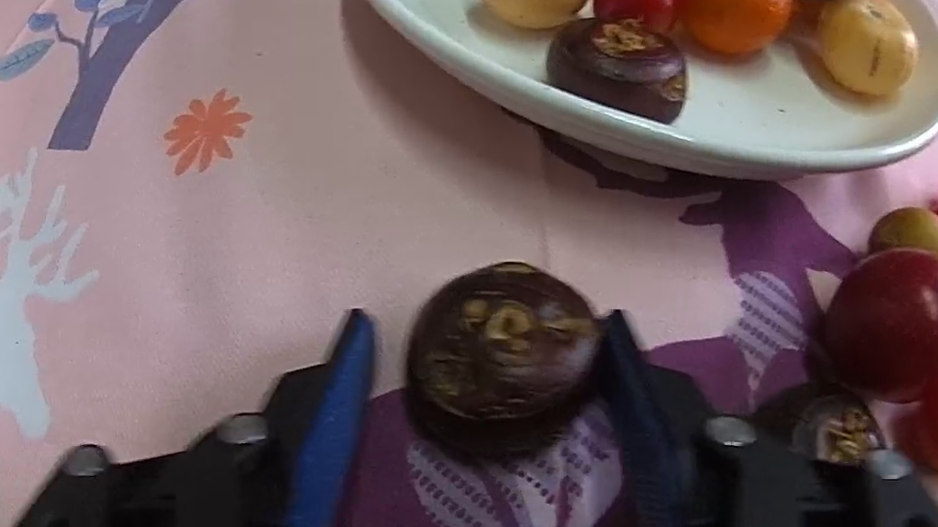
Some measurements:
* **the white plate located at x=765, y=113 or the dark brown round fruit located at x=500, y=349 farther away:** The white plate
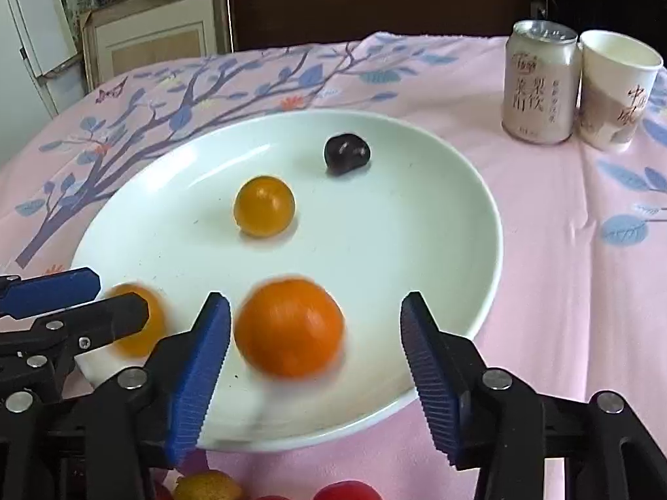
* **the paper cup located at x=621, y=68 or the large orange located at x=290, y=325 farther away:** The paper cup
